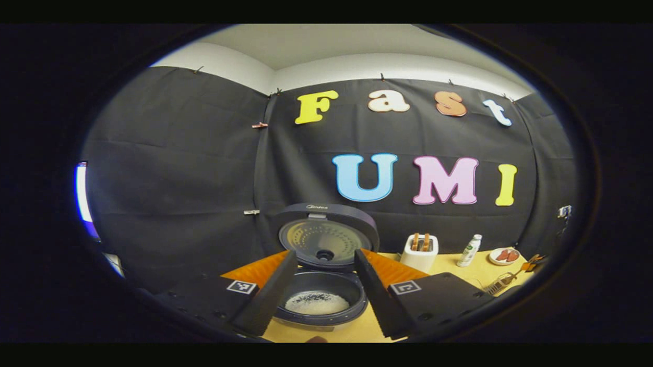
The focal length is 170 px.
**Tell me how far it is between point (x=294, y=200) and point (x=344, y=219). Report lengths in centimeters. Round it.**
My estimate is 81 centimeters.

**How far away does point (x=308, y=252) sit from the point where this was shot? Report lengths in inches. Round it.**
Point (x=308, y=252) sits about 16 inches away.

